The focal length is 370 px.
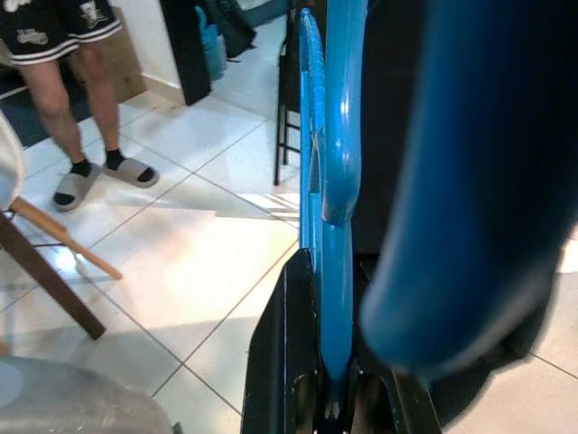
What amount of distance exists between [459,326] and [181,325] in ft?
3.153

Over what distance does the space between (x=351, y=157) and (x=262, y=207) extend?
113.0 centimetres

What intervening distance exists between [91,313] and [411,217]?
1.067 metres

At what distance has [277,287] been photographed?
0.277ft

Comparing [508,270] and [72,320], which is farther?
[72,320]

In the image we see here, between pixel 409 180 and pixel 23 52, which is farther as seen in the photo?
pixel 23 52

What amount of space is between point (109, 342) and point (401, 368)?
103.4cm

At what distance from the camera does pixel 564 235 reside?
6.2cm

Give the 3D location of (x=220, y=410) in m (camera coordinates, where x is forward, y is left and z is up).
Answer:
(0.797, 0.148, -0.442)

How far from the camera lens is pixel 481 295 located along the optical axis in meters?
0.064

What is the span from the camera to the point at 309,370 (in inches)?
2.53

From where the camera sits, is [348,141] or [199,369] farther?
[199,369]

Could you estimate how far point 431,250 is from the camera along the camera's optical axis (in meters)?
0.064

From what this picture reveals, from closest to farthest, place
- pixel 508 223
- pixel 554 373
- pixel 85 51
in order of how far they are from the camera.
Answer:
pixel 508 223 < pixel 554 373 < pixel 85 51

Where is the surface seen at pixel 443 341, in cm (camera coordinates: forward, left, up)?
(6.6, -2.8, -2.4)

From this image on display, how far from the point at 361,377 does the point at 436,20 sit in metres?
0.059

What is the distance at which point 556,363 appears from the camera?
800 millimetres

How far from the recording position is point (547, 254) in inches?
2.43

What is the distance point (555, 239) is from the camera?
0.061 m

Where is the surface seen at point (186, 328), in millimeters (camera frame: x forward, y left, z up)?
(928, 259, -304)

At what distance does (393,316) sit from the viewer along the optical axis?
0.220ft

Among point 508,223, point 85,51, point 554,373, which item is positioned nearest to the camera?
point 508,223

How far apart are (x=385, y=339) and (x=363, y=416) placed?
0.045 ft
